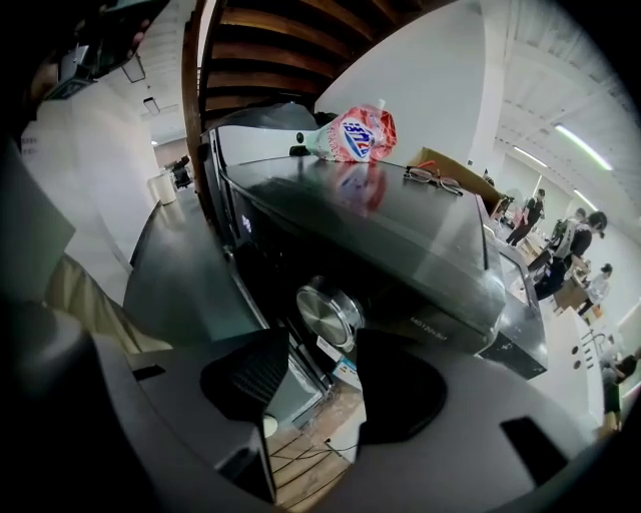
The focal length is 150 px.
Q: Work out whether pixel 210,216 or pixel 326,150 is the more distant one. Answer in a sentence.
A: It's pixel 210,216.
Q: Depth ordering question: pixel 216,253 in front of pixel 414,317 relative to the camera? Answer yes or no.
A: no
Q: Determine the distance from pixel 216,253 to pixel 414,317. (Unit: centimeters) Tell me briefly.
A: About 171.6 cm.
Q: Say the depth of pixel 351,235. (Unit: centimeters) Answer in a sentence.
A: It's 10.3 cm away.
